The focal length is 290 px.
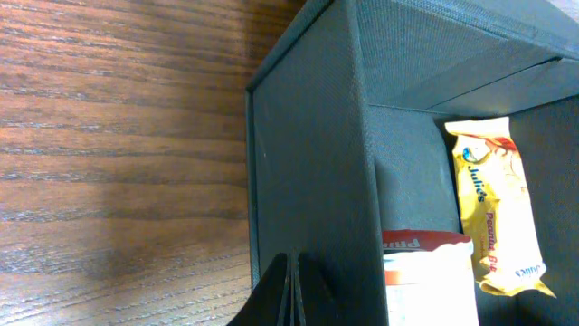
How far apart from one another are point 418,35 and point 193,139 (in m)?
0.101

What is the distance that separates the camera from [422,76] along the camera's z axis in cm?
13.5

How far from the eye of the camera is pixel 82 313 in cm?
10.8

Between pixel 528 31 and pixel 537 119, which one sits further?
pixel 537 119

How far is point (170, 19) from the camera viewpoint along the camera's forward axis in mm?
138

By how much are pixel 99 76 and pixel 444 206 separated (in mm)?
204

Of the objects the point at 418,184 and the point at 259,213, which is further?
the point at 418,184

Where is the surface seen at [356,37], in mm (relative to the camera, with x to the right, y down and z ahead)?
(17, -33, 77)

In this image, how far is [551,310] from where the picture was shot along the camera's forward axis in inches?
7.36

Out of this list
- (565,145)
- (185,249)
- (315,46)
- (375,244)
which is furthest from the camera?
(565,145)

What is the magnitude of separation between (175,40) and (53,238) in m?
0.097

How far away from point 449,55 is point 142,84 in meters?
0.129

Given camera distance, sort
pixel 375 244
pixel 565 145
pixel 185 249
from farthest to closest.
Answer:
pixel 565 145 > pixel 185 249 > pixel 375 244

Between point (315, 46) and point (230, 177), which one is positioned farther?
point (230, 177)

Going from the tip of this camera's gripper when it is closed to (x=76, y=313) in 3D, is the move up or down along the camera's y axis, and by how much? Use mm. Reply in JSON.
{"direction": "down", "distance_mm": 22}

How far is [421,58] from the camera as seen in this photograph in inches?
4.63

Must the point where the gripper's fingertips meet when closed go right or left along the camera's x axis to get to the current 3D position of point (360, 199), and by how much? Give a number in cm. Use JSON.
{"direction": "right", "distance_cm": 1.8}

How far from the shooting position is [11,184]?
0.105m

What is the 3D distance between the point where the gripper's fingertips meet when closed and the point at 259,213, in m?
0.043

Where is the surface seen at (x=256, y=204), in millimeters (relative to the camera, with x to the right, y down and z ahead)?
(-16, 19, 136)

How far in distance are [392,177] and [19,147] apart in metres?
0.176

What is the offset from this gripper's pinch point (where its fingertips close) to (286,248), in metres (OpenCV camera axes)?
(-0.001, -0.002, 0.015)

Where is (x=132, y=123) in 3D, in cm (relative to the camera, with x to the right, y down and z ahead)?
(-6.8, -1.7, 12.5)

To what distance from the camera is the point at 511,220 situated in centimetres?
17.7

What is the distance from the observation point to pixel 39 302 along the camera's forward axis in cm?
10.3

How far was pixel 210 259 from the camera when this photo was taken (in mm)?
131
